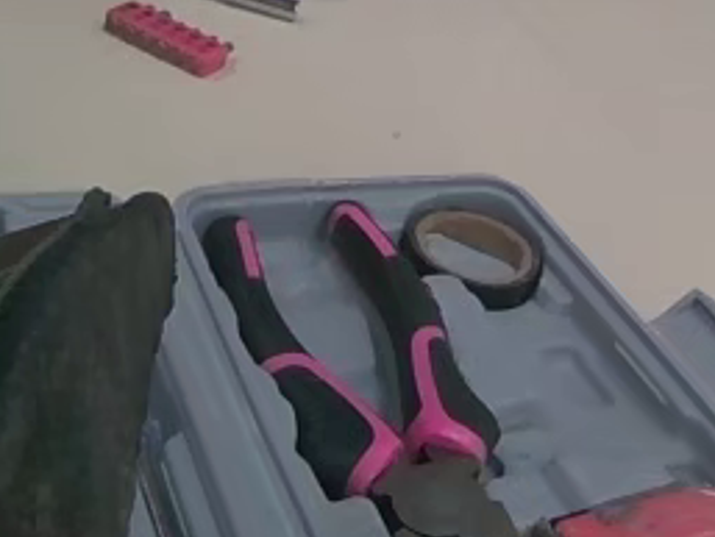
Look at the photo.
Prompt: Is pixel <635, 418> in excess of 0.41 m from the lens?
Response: No

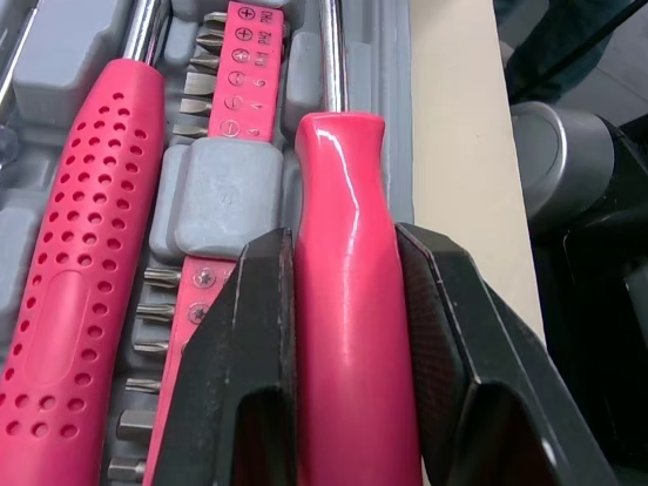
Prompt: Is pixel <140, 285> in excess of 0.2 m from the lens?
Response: No

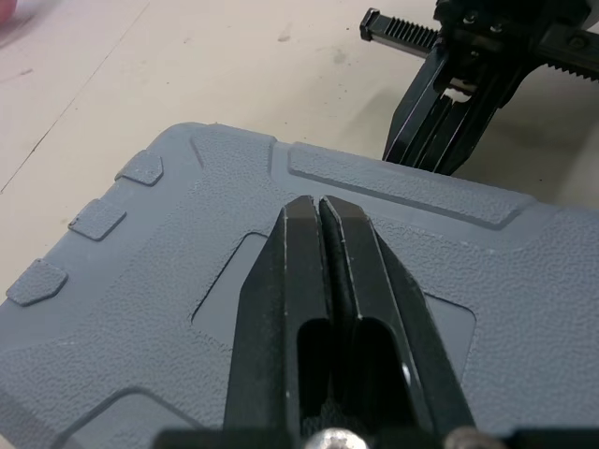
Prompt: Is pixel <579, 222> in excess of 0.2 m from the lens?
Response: No

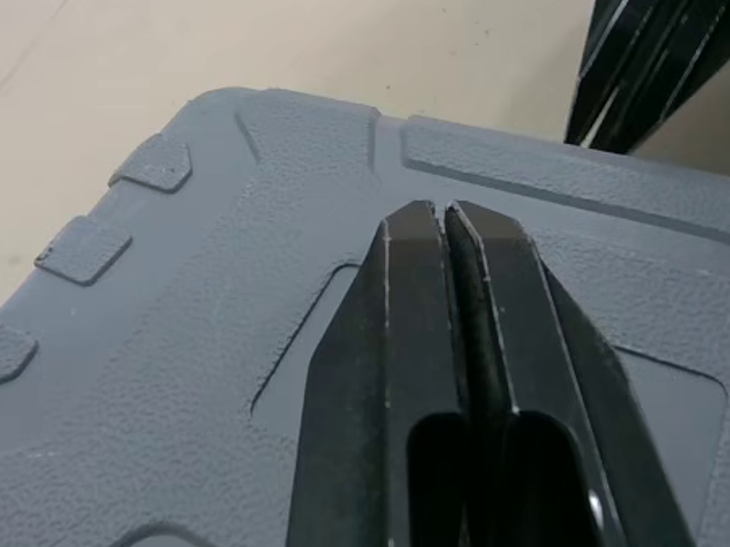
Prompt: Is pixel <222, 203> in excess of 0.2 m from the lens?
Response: No

